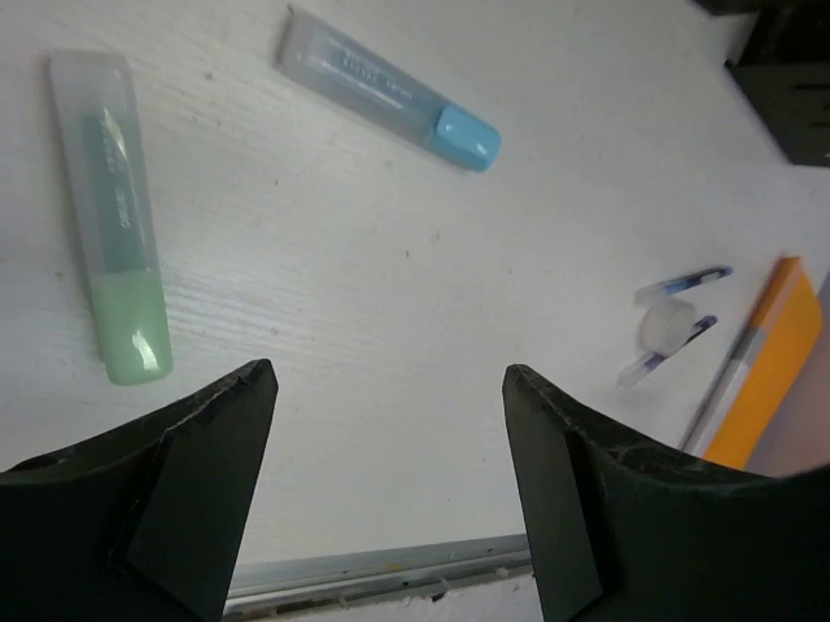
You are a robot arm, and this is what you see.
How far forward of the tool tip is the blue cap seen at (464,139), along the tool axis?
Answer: 5.5 in ahead.
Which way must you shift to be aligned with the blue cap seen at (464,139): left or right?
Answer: It's right for the blue cap seen at (464,139).
